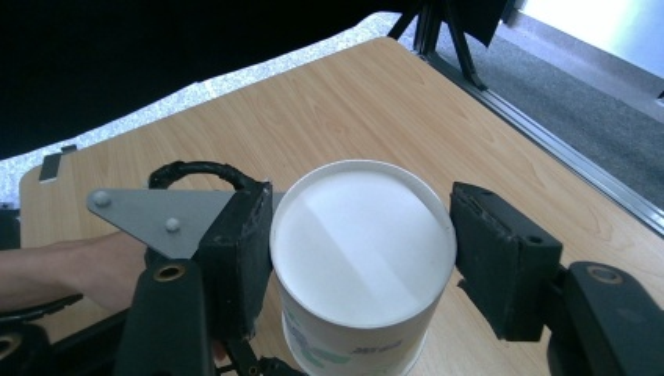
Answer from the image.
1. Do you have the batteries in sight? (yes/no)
no
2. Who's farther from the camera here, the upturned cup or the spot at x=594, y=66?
spot at x=594, y=66
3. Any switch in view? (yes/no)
no
